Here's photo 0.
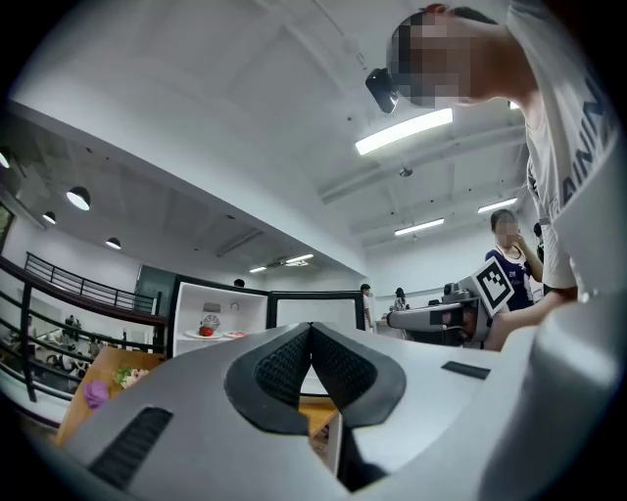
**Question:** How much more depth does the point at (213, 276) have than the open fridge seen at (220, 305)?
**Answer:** 403 centimetres

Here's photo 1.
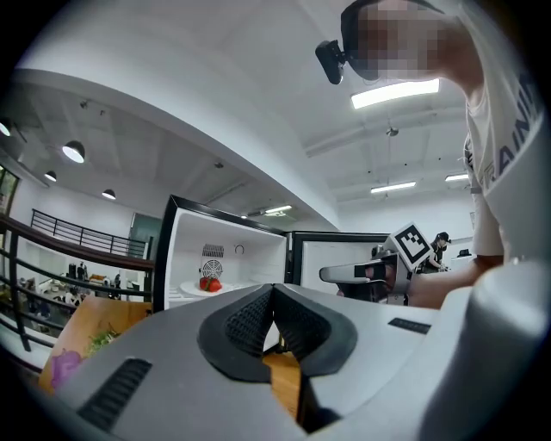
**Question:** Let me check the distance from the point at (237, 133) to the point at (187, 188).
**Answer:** 325 centimetres

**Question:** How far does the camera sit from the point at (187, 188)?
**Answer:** 364 centimetres

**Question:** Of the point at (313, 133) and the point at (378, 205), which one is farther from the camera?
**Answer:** The point at (378, 205)

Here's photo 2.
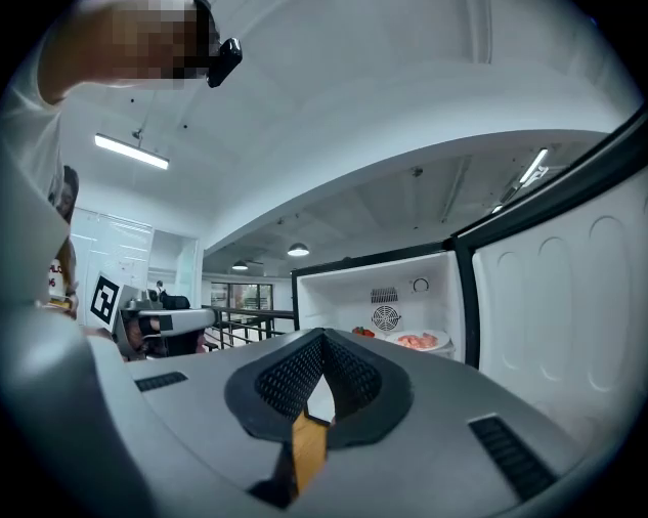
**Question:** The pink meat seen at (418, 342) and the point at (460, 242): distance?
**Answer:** 25 centimetres

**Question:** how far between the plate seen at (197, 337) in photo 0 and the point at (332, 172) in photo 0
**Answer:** 310 centimetres

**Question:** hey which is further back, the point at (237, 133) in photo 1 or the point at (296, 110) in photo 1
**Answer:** The point at (296, 110) in photo 1

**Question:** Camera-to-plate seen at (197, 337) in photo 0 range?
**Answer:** 43 centimetres

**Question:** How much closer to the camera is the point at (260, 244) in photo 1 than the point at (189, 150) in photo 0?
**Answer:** 55 centimetres

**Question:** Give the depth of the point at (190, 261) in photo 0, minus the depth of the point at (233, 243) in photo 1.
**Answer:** 358 centimetres

